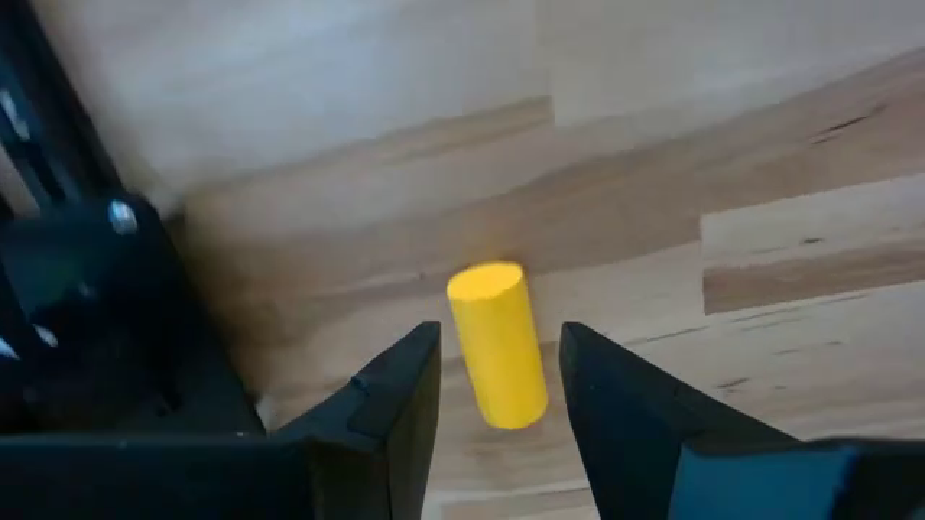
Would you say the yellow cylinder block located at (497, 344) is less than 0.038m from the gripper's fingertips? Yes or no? No
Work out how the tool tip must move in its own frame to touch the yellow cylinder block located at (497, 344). 0.002m to the right, 0.034m down, 0.060m forward
